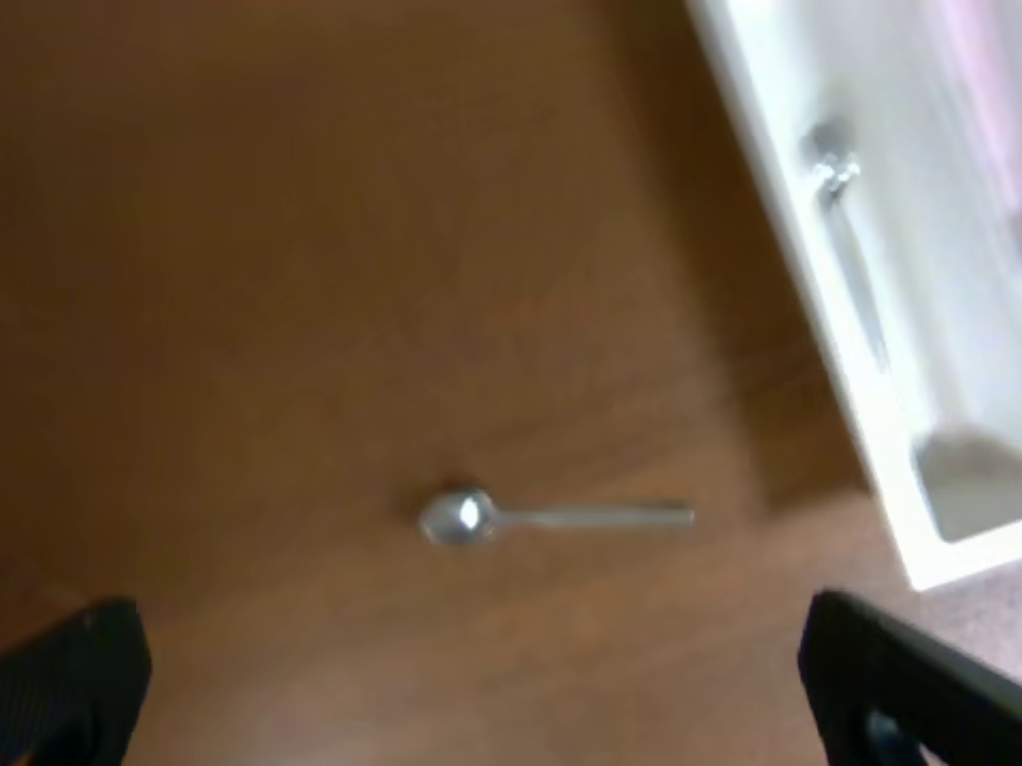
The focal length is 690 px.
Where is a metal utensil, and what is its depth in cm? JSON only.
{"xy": [460, 520], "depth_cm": 35.1}
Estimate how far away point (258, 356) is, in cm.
35.3
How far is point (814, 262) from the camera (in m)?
0.307
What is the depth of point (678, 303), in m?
0.350
